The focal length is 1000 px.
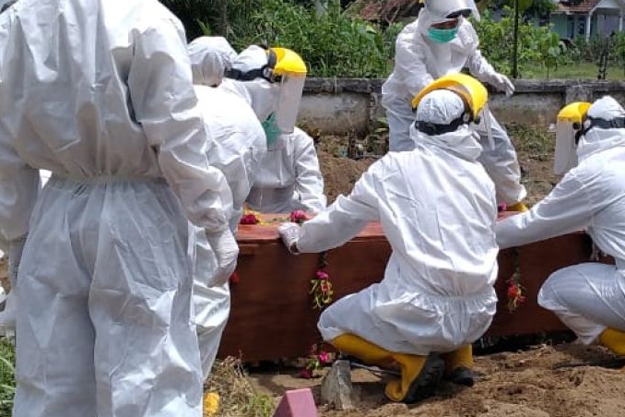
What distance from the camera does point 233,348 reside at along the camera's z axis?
16.6 ft

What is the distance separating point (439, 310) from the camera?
4.36 m

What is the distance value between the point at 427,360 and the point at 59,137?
222 cm

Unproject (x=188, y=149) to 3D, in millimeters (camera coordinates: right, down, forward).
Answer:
(-345, -164, 2815)

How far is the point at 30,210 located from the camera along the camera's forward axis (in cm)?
312

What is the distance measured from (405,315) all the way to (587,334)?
1048 mm

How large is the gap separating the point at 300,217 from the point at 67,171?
2.31m

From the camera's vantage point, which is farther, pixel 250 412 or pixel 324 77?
pixel 324 77

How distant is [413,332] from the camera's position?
4.38m

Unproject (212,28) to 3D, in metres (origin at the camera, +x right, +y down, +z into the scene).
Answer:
(-1.65, -2.99, 16.61)

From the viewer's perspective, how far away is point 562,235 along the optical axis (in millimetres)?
5413

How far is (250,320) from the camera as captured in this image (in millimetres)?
5048

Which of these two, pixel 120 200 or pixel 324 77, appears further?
pixel 324 77

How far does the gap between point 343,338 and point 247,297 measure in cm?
61

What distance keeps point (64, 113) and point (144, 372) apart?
767 millimetres

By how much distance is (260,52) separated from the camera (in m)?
5.24

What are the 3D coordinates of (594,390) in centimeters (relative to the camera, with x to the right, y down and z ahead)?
(118, 76, 414)

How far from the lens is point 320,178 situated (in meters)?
5.97

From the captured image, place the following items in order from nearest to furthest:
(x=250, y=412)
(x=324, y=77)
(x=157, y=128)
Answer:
(x=157, y=128) < (x=250, y=412) < (x=324, y=77)

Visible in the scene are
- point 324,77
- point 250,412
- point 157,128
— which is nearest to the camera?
point 157,128

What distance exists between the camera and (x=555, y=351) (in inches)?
204

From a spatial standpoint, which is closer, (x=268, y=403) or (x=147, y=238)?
(x=147, y=238)

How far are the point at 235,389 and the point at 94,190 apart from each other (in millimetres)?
1567
